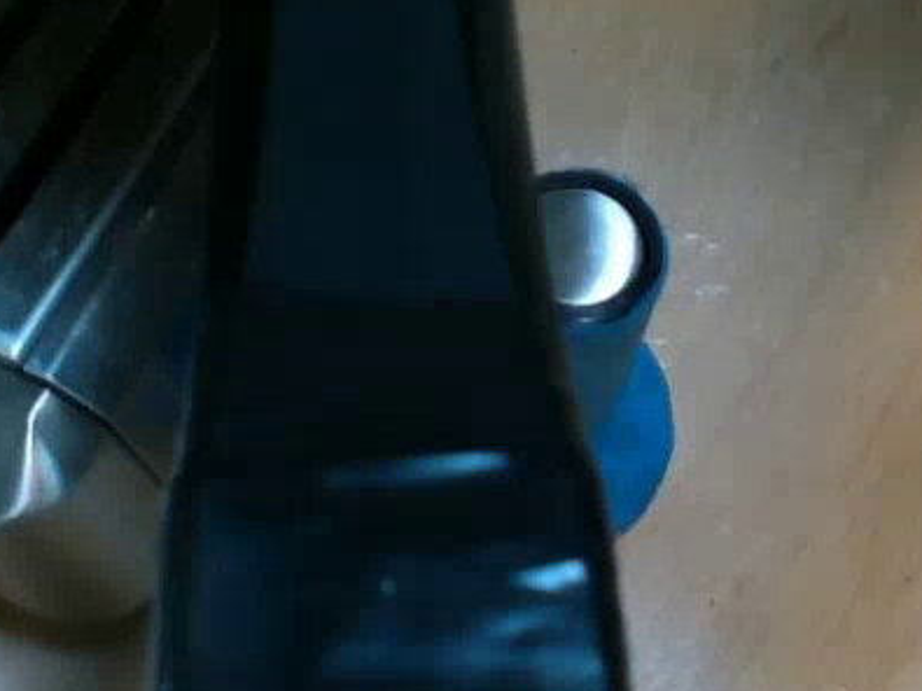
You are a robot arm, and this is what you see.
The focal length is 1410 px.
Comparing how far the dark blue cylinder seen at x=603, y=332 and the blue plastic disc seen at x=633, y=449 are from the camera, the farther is the blue plastic disc.
